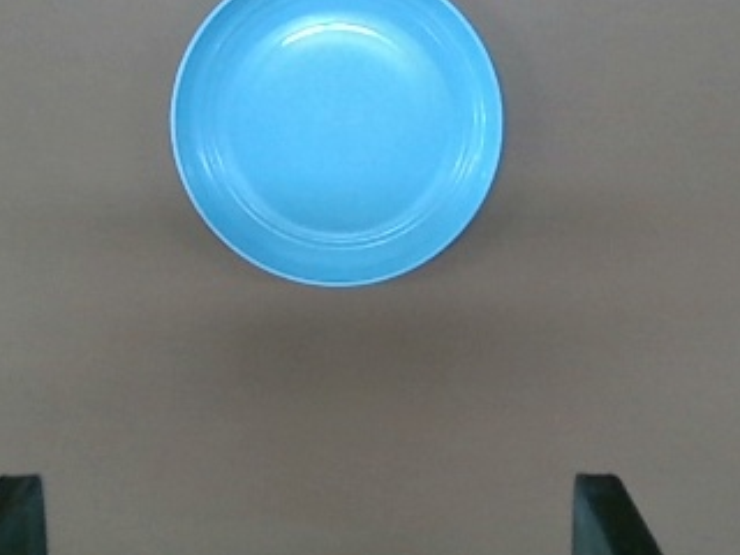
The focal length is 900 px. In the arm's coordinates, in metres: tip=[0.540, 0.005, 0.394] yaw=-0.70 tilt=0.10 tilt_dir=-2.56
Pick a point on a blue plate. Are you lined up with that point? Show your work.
Blue plate: pixel (338, 112)
Spot straight below the gripper: (369, 138)
Gap right in the picture ≈ -0.019 m
Gap up in the picture ≈ 0.017 m
Picture right, in the arm's axes = (cos(yaw), sin(yaw)) = (cos(-0.70), sin(-0.70)) = (0.765, -0.644)
Picture up, in the arm's axes = (-sin(yaw), cos(yaw)) = (0.644, 0.765)
Move = gap right × picture right + gap up × picture up = -0.019 × (0.765, -0.644) + 0.017 × (0.644, 0.765) = (-0.004, 0.025) m
Target = tip + move = (0.540, 0.005) + (-0.004, 0.025) = (0.536, 0.030) m
Distance to move = √((-0.004)² + 0.025²) = 0.025 m
Lined up (within 0.02 m)? 0.025 ≥ 0.02, so no
